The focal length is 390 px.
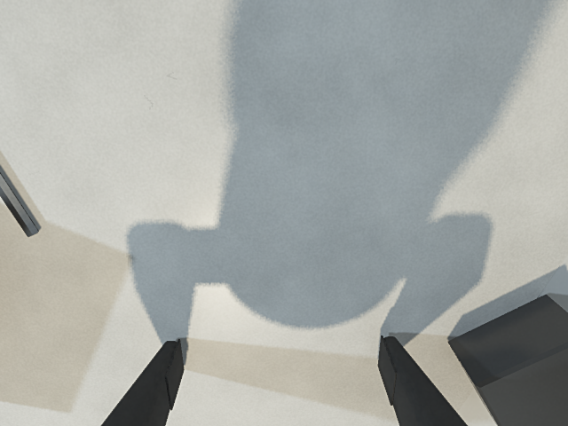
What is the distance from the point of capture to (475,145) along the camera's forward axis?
0.384ft

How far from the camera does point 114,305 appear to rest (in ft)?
0.44

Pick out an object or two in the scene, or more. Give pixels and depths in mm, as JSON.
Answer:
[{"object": "block", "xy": [520, 364], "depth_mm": 121}]

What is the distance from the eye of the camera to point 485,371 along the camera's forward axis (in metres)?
0.12

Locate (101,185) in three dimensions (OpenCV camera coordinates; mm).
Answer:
(-56, -8, 118)

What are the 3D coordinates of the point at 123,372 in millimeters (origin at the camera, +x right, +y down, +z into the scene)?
(-60, 60, 145)

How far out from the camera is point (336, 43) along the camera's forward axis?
0.345 ft

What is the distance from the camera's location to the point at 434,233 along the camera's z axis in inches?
5.02

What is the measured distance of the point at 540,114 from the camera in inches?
4.49

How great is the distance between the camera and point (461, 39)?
0.11 metres

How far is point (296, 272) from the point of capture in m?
0.13
